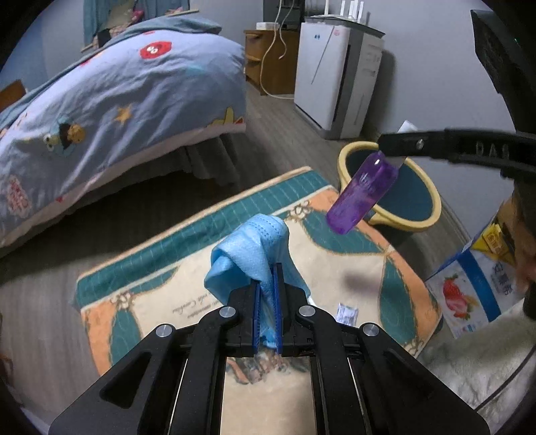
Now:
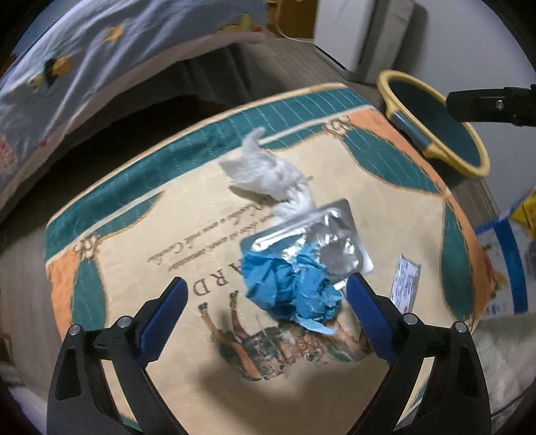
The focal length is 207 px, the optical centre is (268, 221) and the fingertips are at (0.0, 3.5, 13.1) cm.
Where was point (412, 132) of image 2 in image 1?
[360, 204]
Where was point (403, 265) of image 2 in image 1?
[341, 310]
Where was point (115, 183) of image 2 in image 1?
[143, 257]
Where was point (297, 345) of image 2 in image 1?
[270, 361]
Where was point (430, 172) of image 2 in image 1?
[375, 236]
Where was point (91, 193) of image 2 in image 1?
[123, 262]
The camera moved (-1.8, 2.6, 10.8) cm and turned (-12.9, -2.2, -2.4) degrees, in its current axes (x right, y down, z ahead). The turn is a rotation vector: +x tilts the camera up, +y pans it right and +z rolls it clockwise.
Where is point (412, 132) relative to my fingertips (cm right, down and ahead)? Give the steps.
Match in image 1: (360, 204)
Lens distortion: too large to triangulate
Estimated depth ≈ 20.6 cm
Right of the camera ≈ 19.2 cm
Down from the camera ≈ -11.9 cm
From the fingertips = (right, down, depth) - fingertips = (19.2, -11.9, 20.6) - (0.0, 3.5, 13.1) = (19.2, -15.4, 7.5) cm
Would the fingertips close on that exact spot? no
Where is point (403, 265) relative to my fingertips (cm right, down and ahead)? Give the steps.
Match in image 1: (341, 310)
Lens distortion: too large to triangulate
Estimated depth ≈ 15.5 cm
Right of the camera ≈ 12.3 cm
Down from the camera ≈ 4.1 cm
From the fingertips = (right, down, depth) - fingertips = (12.3, 4.1, 15.5) - (0.0, 3.5, 13.1) = (12.3, 0.6, 2.4) cm
Would the fingertips close on that exact spot? no
